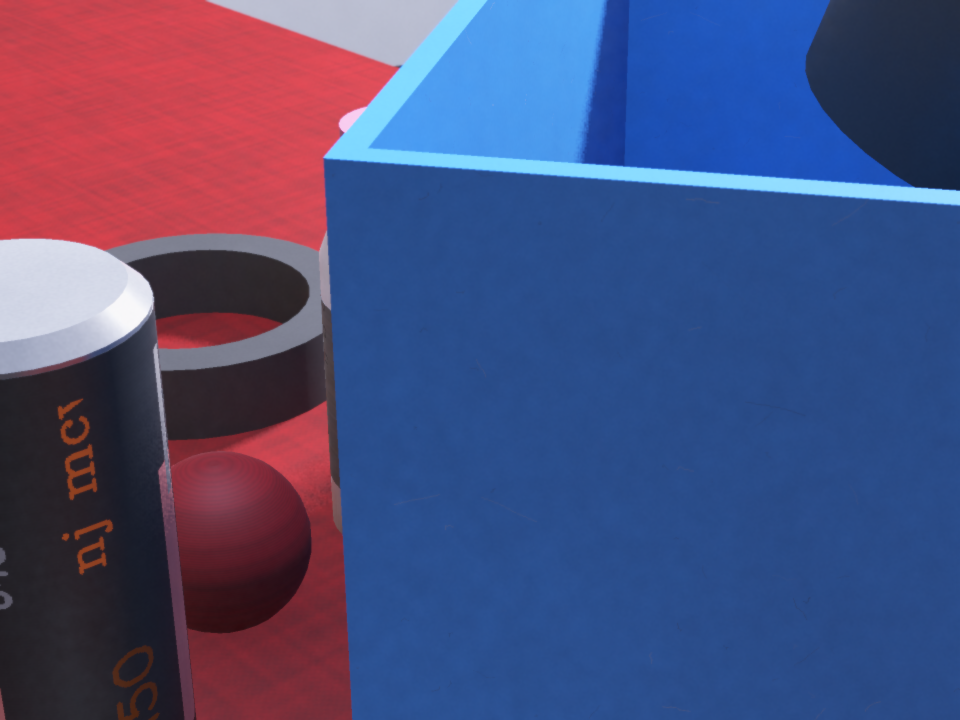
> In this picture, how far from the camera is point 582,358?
28.0 cm.
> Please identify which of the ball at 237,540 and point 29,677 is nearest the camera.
Point 29,677 is closest.
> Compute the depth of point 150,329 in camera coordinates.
Somewhere near 32.0 cm.
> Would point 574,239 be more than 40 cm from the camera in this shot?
no
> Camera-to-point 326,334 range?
Looks like 46.7 cm.
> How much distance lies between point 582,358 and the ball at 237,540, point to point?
Estimated: 16.9 cm.
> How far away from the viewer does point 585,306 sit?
Point 585,306 sits about 27.6 cm away.
